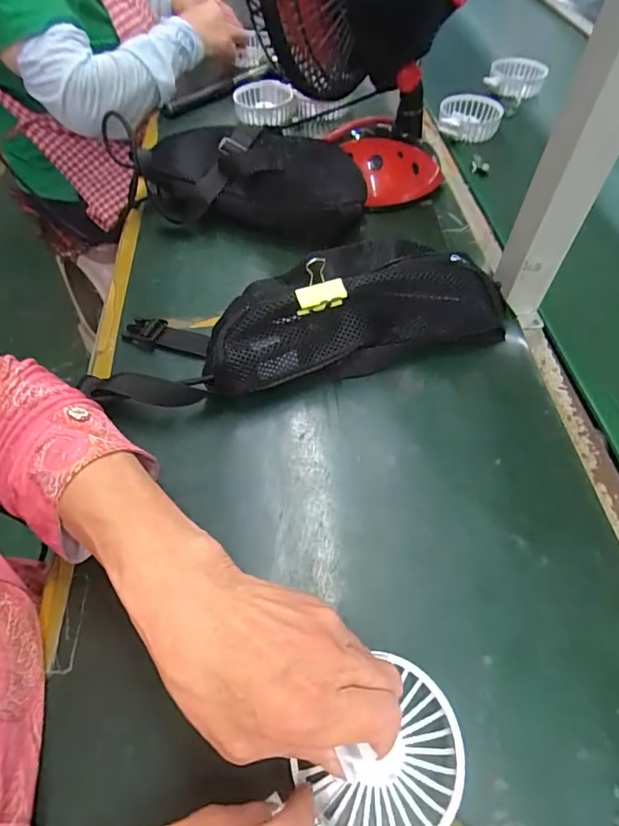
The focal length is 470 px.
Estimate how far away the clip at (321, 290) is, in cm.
39.5
